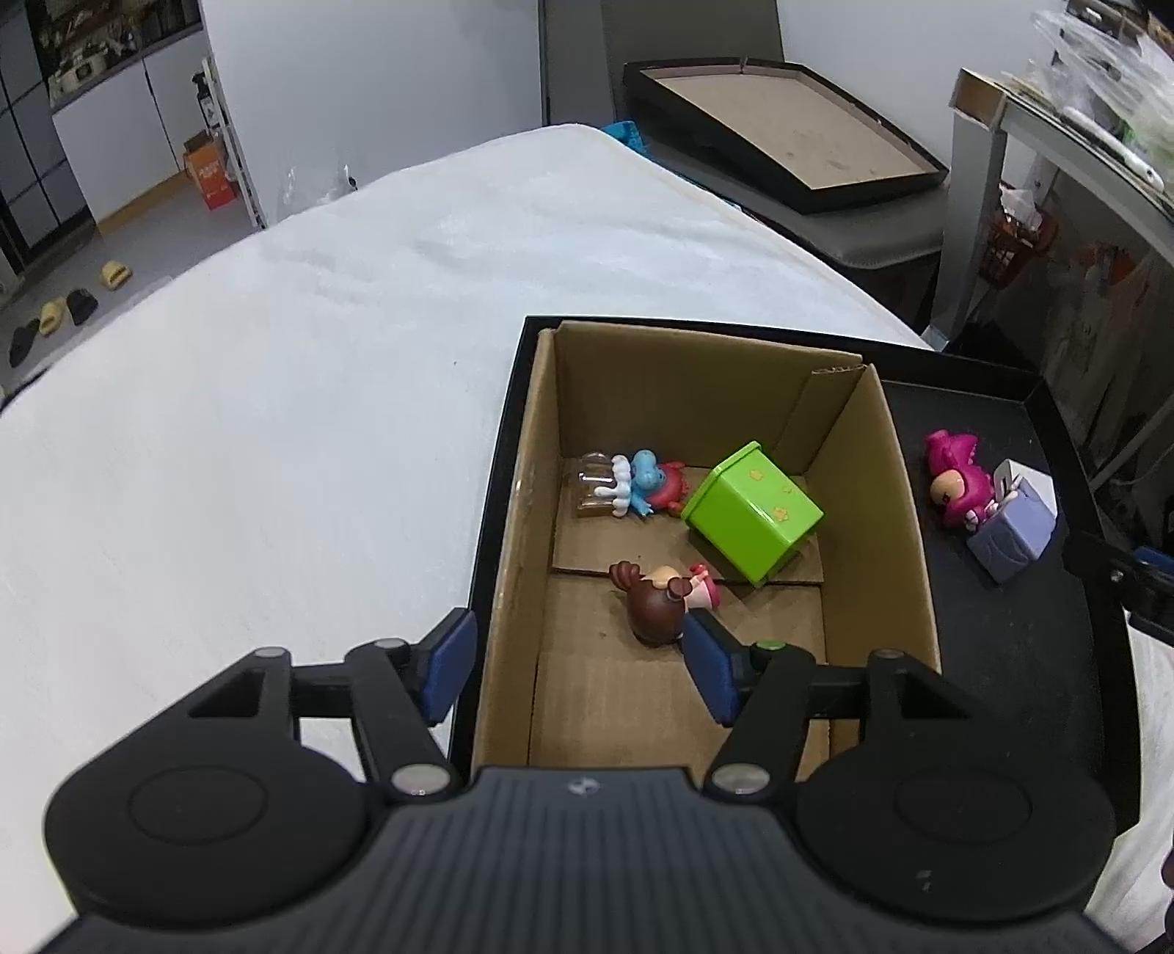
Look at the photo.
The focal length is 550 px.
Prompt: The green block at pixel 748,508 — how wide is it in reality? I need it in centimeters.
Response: The width across the green block at pixel 748,508 works out to 4.9 cm.

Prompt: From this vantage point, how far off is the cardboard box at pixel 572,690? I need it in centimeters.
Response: As far as I can tell, the cardboard box at pixel 572,690 is 22.2 cm from the camera.

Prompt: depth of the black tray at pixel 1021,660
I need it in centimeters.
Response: The camera sees the black tray at pixel 1021,660 at a depth of 22.4 cm.

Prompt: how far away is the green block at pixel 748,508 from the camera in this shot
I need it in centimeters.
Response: The z-distance from the camera to the green block at pixel 748,508 is 21.9 cm.

